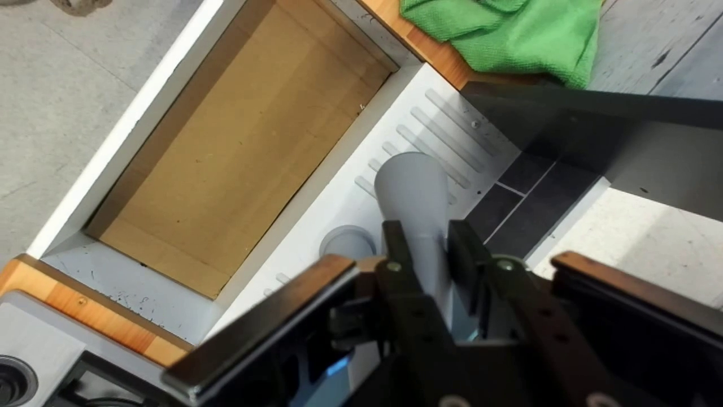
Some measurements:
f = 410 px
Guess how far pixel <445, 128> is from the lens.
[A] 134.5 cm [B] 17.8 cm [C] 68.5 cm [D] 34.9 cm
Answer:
D
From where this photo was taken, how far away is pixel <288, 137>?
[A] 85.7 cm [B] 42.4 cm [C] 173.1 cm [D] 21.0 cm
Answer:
B
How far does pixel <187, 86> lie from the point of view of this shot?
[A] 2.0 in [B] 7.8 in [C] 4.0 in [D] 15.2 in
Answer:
D
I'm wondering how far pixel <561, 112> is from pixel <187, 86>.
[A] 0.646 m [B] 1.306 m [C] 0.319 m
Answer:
C
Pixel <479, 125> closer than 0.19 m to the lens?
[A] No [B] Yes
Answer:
A
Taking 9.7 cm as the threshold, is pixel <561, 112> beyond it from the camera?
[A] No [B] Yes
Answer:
B
